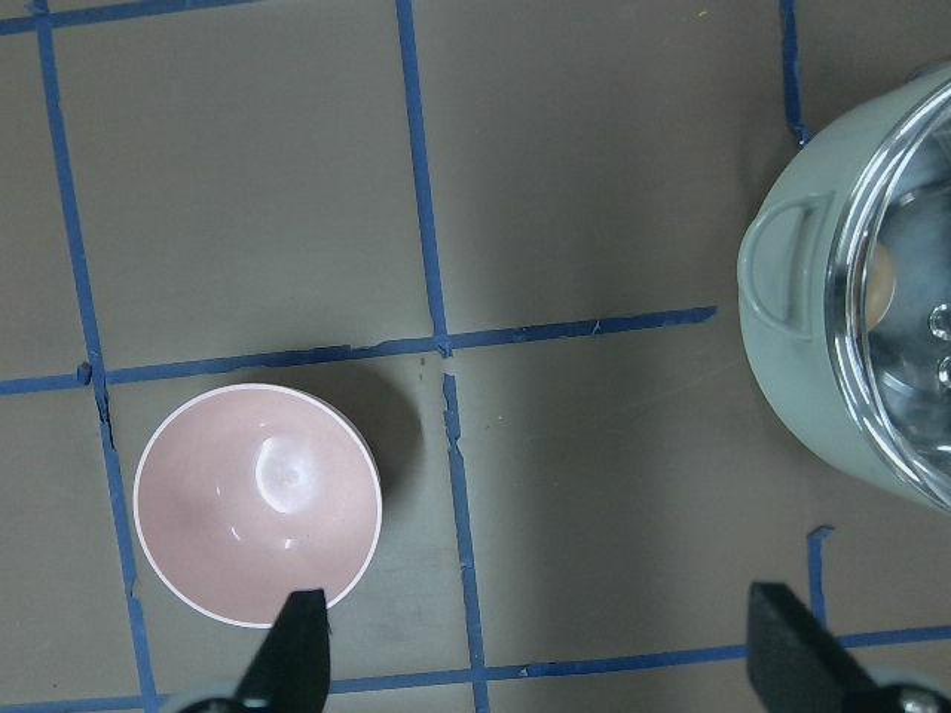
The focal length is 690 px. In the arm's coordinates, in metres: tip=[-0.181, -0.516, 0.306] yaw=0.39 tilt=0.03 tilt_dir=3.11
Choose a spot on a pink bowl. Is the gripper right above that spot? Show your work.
Pink bowl: pixel (259, 504)
Going straight down, the gripper lands at: (512, 401)
Offset right in the picture ~ -0.173 m
Offset up in the picture ~ -0.069 m
Picture right, in the arm's axes = (cos(yaw), sin(yaw)) = (cos(0.39), sin(0.39)) = (0.925, 0.380)
Picture up, in the arm's axes = (-sin(yaw), cos(yaw)) = (-0.380, 0.925)
Move = offset right * picture right + offset up * picture up = -0.173 * (0.925, 0.380) + (-0.069) * (-0.380, 0.925) = (-0.134, -0.130) m
Target = tip + move = (-0.181, -0.516) + (-0.134, -0.130) = (-0.315, -0.646) m
Length of the move = sqrt((-0.134)**2 + (-0.130)**2) = 0.187 m
Lined up (within 0.02 m)? 0.187 >= 0.02, so no
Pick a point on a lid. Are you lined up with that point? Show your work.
Lid: pixel (889, 274)
Going straight down, the gripper lands at: (512, 401)
Offset right in the picture ~ 0.223 m
Offset up in the picture ~ 0.083 m
Picture right, in the arm's axes = (cos(yaw), sin(yaw)) = (cos(0.39), sin(0.39)) = (0.925, 0.380)
Picture up, in the arm's axes = (-sin(yaw), cos(yaw)) = (-0.380, 0.925)
Move = offset right * picture right + offset up * picture up = 0.223 * (0.925, 0.380) + 0.083 * (-0.380, 0.925) = (0.175, 0.162) m
Target = tip + move = (-0.181, -0.516) + (0.175, 0.162) = (-0.006, -0.354) m
Length of the move = sqrt(0.175**2 + 0.162**2) = 0.238 m
Lined up (within 0.02 m)? 0.238 >= 0.02, so no
